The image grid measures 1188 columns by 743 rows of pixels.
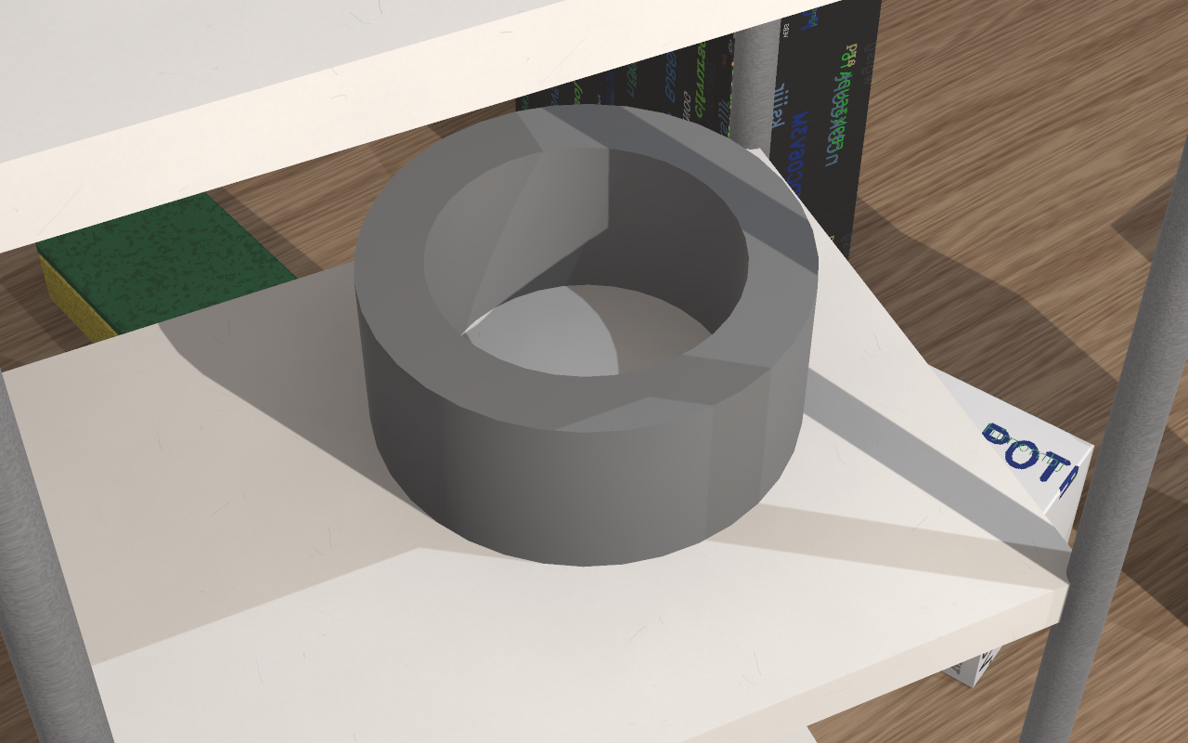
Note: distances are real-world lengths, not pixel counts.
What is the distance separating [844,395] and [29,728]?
1.129 ft

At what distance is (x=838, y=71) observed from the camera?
756 millimetres

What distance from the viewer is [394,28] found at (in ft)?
0.964

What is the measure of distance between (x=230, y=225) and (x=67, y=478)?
347 mm

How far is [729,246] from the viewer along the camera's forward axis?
1.684 feet

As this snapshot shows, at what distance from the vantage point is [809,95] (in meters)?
0.757

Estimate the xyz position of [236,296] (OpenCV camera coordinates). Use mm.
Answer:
(-139, -29, 819)

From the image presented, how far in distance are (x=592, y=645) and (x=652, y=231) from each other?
4.48 inches

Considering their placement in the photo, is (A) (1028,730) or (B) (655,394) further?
(A) (1028,730)

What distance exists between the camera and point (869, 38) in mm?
752

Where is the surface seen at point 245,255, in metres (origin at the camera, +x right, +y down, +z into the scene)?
(-0.138, -0.046, 0.835)

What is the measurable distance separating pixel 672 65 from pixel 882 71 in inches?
8.65

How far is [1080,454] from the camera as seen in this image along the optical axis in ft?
2.377

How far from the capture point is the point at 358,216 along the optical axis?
2.946 ft

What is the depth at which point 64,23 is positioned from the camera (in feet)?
0.966

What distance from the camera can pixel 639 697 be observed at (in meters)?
0.469

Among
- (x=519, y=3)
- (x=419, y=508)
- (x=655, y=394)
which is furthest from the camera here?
(x=419, y=508)

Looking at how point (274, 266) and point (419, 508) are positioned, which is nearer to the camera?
point (419, 508)

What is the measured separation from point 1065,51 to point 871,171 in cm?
12.6

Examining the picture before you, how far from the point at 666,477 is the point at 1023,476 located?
0.277m

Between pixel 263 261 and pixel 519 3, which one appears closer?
pixel 519 3

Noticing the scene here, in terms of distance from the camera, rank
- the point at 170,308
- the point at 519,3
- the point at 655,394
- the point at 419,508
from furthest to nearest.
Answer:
the point at 170,308
the point at 419,508
the point at 655,394
the point at 519,3

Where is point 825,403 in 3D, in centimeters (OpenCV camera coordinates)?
(5.8, 0.8, 52.7)
